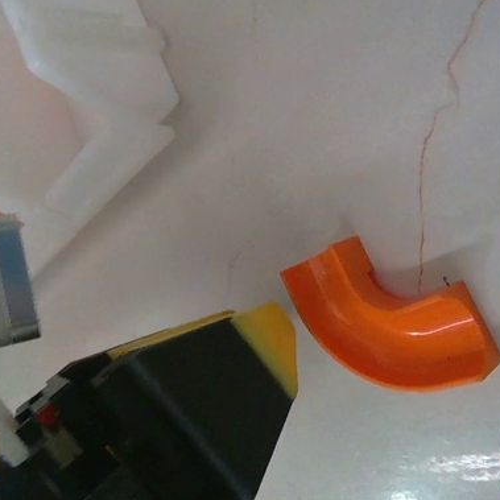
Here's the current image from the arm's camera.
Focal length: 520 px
For the next grasp on the orange curved arch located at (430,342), shift left or shift right? Use a full sentence. For alignment with the orange curved arch, the direction of travel is right.
Approach-axis distance from fingertips to the orange curved arch, please. Use a full sentence. The approach-axis offset between the TCP and the orange curved arch is 86 millimeters.
